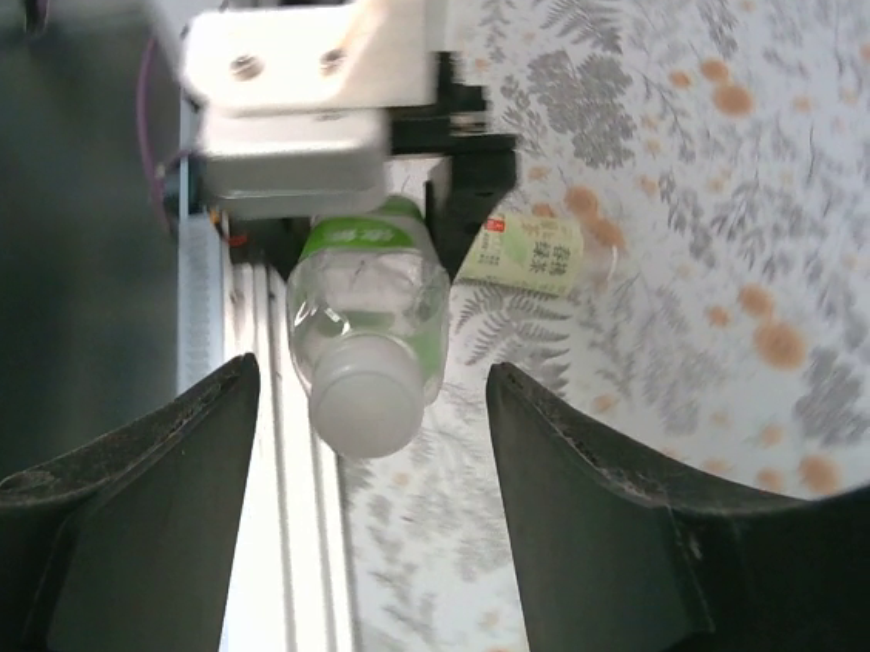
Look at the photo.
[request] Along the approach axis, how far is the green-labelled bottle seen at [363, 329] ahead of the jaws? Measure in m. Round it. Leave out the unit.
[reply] 0.03
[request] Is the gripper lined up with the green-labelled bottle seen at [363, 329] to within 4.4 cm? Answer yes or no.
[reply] Yes.
